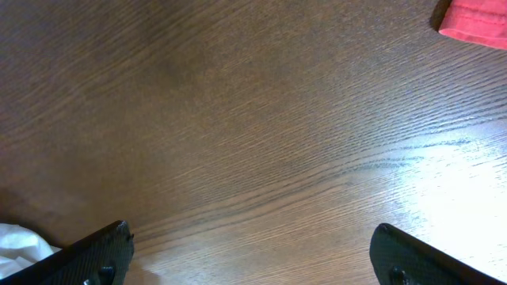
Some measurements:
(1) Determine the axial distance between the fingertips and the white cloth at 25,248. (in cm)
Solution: Around 15.3 cm.
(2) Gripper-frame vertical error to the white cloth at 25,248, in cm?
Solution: 17.6 cm down.
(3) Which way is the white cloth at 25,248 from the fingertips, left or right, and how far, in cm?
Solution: 27.4 cm left.
